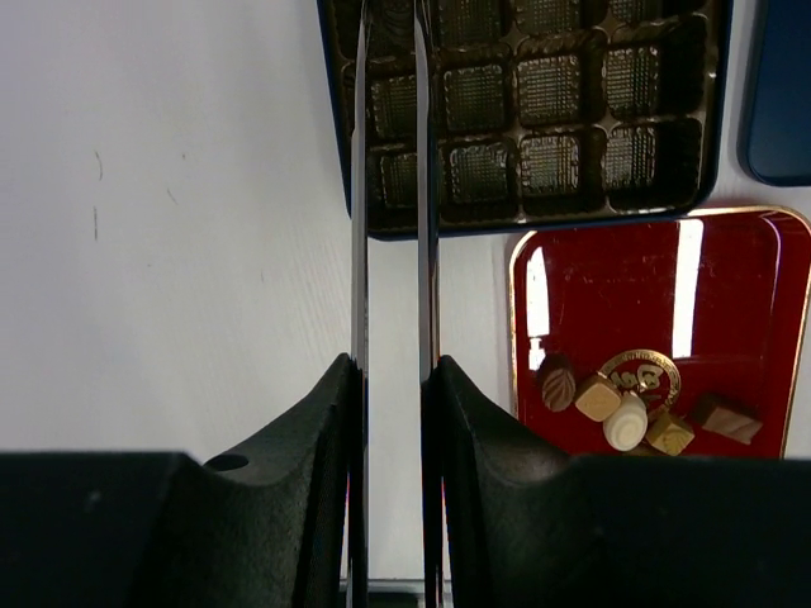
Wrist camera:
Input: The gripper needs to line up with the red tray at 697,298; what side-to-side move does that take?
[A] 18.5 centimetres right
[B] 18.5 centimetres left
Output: A
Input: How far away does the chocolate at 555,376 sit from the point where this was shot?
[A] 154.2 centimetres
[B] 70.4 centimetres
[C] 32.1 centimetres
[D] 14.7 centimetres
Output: C
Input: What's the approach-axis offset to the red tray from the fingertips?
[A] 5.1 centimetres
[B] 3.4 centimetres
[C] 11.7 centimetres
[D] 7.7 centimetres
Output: C
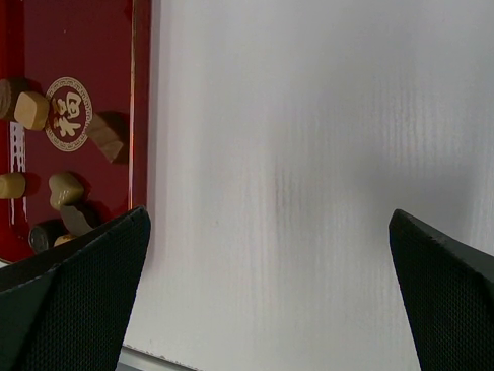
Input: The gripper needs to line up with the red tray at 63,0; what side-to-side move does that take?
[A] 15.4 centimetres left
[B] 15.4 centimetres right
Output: A
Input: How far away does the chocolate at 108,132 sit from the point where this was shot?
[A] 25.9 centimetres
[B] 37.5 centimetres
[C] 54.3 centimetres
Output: A
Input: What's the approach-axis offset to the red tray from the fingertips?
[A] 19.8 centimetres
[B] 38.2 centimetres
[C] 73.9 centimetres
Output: A
